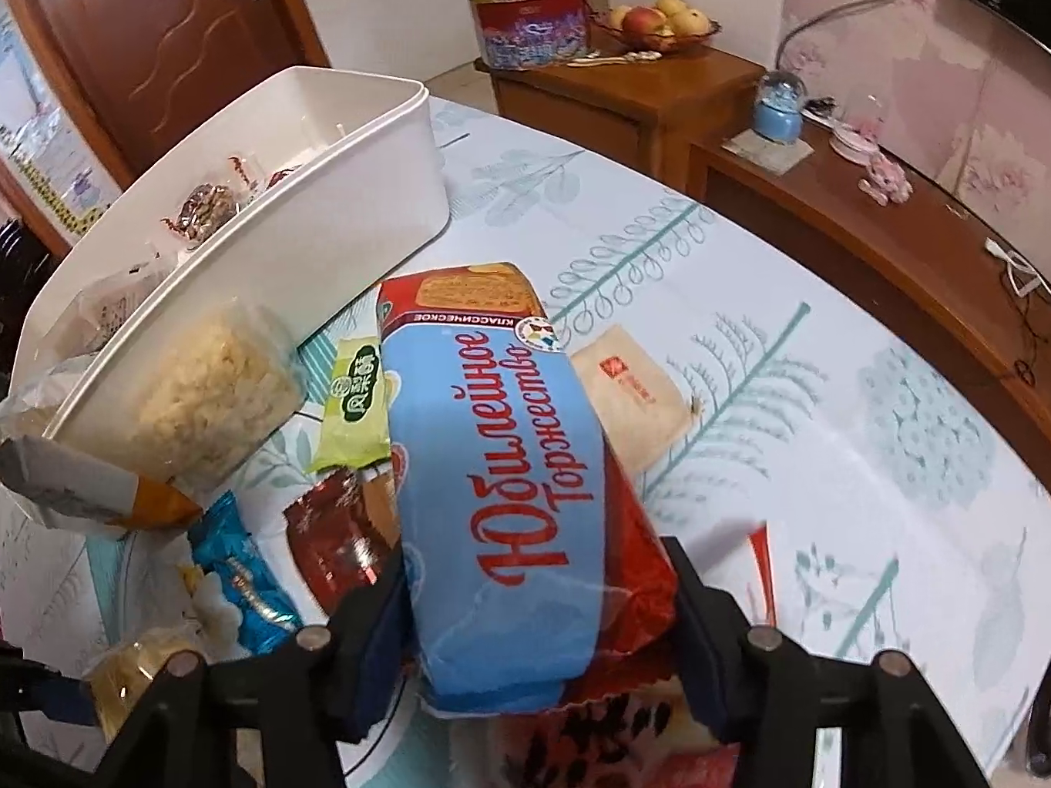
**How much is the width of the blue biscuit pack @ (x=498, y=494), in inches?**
2.0 in

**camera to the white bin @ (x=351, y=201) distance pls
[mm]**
189 mm

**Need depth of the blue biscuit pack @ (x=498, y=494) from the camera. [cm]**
10.1 cm

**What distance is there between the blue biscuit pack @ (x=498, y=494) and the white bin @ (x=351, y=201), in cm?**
16.6 cm

